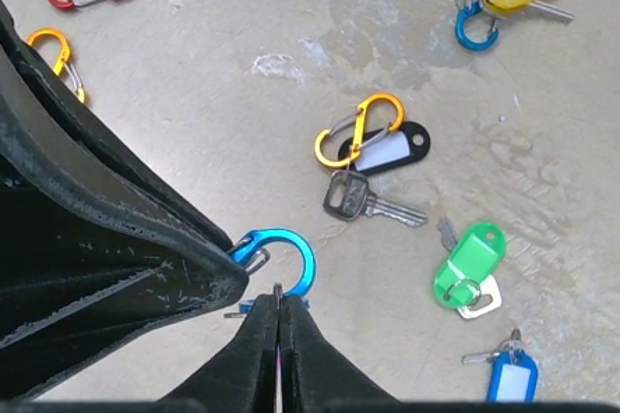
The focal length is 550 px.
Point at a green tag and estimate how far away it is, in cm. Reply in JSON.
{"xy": [476, 254], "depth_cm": 27.5}
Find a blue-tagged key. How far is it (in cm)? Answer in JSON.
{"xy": [514, 376], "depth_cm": 27.1}
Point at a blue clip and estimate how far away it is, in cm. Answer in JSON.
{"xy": [474, 9], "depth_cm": 28.3}
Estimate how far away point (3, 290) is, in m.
0.102
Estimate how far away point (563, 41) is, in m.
0.288
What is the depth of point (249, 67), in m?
0.289
